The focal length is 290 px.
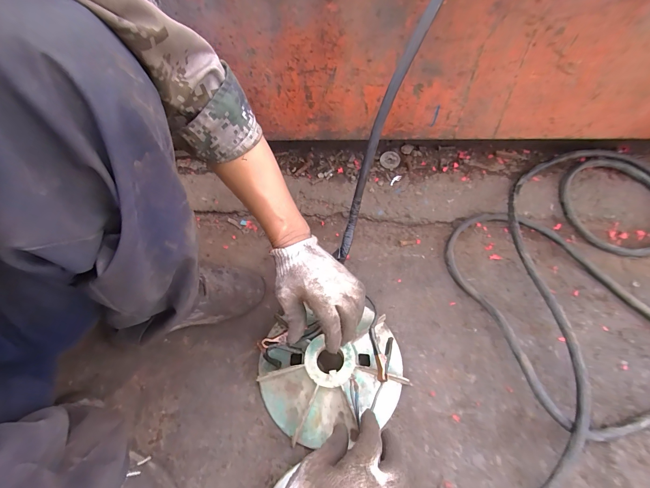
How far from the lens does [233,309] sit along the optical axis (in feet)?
1.70

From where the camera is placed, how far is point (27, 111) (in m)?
0.17

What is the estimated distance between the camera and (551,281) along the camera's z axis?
1.764 ft

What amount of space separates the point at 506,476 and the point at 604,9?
0.61 meters

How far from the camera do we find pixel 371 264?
1.903 ft

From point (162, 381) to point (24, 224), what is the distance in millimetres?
393

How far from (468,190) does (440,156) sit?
3.94 inches

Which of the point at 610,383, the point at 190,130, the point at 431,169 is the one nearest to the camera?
the point at 190,130

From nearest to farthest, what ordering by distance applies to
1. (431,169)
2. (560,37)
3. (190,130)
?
(190,130) < (560,37) < (431,169)

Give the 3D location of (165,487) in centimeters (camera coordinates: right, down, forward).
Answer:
(-21.7, 33.1, 39.2)

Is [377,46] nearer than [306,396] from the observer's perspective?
Yes

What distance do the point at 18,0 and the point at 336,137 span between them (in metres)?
0.41

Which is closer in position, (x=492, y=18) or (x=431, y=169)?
(x=492, y=18)

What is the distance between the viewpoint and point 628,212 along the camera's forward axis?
577 millimetres

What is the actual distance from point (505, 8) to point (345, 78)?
0.21 m

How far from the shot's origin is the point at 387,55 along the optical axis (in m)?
0.40

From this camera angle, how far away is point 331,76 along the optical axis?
43.0 cm

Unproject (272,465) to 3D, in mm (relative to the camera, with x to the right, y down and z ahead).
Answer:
(-76, 322, 418)

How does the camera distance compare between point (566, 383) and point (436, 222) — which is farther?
point (436, 222)

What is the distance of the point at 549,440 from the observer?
42.6cm

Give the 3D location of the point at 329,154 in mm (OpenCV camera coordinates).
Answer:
(10, -208, 668)

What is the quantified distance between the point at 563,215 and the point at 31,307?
2.715ft

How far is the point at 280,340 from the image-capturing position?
1.465ft
